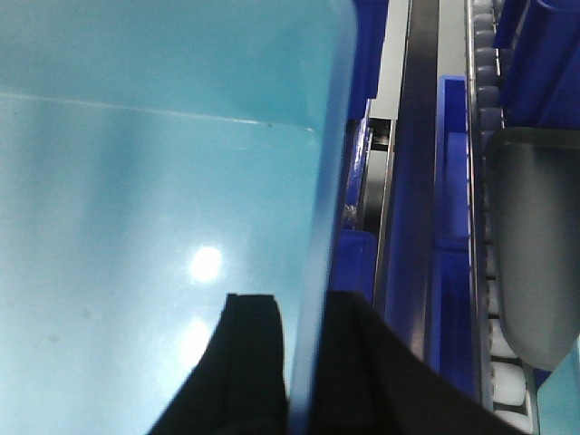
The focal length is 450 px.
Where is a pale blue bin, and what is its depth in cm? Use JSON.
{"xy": [172, 129], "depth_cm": 23.2}
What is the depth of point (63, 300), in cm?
21.8
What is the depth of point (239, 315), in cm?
10.1
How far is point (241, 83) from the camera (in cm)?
20.6
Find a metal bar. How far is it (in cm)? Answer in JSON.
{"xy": [408, 258], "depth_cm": 39.2}
